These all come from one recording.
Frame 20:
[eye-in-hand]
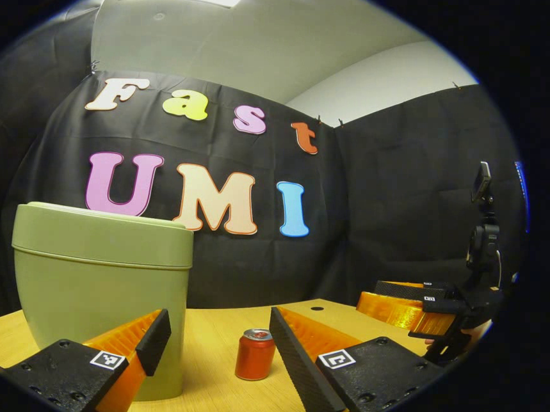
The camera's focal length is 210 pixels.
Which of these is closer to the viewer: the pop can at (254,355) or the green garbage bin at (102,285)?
green garbage bin
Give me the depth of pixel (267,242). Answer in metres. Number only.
0.823
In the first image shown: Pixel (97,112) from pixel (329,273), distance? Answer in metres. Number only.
1.348
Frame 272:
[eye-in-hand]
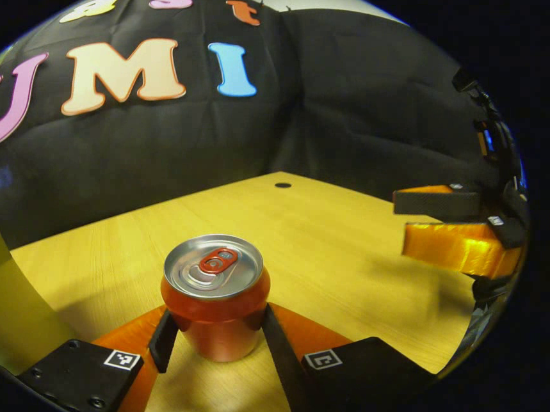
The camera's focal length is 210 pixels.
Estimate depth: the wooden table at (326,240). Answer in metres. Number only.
0.366
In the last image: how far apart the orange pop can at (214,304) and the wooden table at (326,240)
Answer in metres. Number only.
0.312
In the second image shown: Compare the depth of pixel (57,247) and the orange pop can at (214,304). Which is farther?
pixel (57,247)
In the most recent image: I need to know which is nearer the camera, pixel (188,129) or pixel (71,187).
pixel (71,187)
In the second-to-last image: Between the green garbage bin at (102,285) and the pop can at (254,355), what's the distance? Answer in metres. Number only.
0.237
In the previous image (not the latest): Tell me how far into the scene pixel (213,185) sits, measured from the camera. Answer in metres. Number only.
0.751
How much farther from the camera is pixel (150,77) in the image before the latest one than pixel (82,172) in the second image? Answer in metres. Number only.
0.390
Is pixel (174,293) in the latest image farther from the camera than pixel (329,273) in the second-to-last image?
nope
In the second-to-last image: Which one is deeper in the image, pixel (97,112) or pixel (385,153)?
pixel (385,153)
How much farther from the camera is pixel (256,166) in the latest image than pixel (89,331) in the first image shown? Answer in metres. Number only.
0.671
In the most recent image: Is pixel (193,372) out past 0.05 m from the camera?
yep
